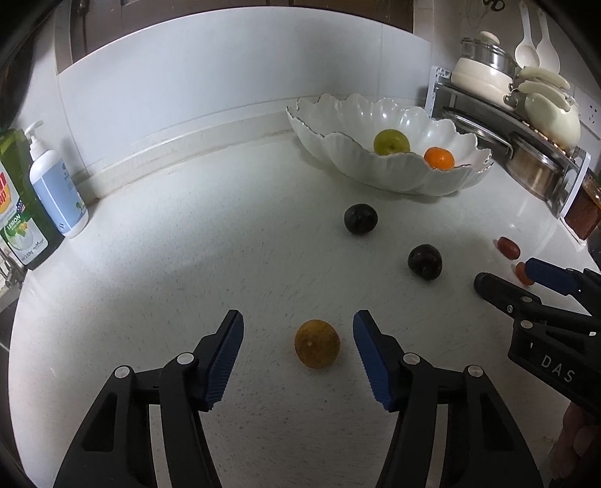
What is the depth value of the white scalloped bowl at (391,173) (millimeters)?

about 187 millimeters

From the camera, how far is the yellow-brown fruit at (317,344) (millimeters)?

about 114 millimeters

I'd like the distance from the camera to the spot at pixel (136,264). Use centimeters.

about 18.2 centimeters

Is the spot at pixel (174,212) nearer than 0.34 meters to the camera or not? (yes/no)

yes

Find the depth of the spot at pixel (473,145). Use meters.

about 0.240 meters

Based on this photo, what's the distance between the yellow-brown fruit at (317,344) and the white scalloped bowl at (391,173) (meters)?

about 0.158 meters

